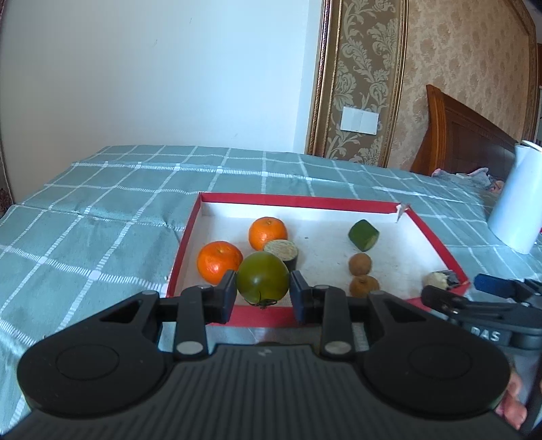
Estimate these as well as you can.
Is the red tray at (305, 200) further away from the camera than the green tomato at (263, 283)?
Yes
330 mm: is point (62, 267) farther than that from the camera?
No
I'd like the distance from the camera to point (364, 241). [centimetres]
29.5
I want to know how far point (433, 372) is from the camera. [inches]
1.6
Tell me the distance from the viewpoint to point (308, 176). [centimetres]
52.3
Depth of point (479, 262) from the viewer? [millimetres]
301
